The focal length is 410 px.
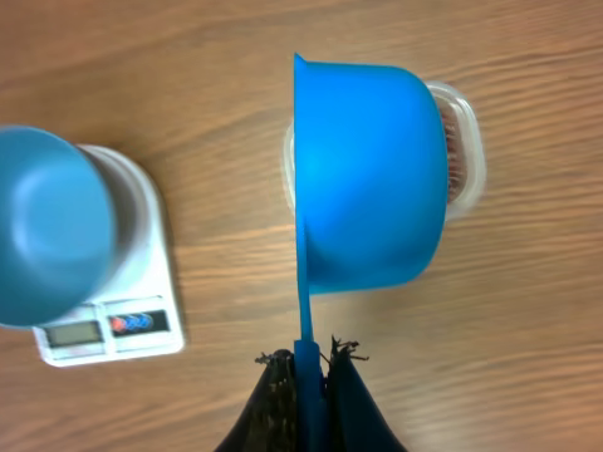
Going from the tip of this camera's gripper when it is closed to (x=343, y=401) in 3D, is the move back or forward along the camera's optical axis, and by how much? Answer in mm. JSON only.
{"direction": "back", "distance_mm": 27}

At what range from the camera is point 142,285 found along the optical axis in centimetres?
41.9

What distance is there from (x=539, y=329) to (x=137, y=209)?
0.41 m

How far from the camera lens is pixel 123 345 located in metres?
0.43

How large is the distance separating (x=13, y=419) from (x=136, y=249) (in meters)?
0.26

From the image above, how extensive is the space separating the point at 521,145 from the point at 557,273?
0.13 metres

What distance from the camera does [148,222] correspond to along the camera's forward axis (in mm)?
412

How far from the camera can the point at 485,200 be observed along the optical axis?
15.19 inches

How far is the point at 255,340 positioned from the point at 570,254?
32.3cm

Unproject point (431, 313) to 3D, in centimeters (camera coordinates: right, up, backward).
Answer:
(12.9, -8.6, -39.7)

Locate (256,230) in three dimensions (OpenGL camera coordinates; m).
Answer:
(-0.045, -0.004, -0.422)

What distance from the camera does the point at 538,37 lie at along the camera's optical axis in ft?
1.23

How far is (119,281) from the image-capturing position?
42.2 cm

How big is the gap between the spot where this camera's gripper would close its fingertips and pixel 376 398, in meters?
0.35

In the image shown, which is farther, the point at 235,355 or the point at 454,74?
the point at 235,355

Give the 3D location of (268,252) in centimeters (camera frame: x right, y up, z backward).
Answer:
(-3.3, -2.7, -42.0)

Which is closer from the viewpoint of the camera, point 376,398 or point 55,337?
point 376,398

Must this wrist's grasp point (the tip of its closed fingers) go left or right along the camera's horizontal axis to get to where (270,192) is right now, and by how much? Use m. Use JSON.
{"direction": "left", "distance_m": 0.036}

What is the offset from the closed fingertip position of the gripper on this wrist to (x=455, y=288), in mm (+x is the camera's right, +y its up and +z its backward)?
(146, -27, -298)

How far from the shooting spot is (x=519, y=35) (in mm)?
377

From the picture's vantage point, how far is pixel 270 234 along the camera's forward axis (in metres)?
0.42

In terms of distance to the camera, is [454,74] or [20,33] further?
[20,33]

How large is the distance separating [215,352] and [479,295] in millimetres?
275

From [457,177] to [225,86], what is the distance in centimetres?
24.9

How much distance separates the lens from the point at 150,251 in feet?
1.36
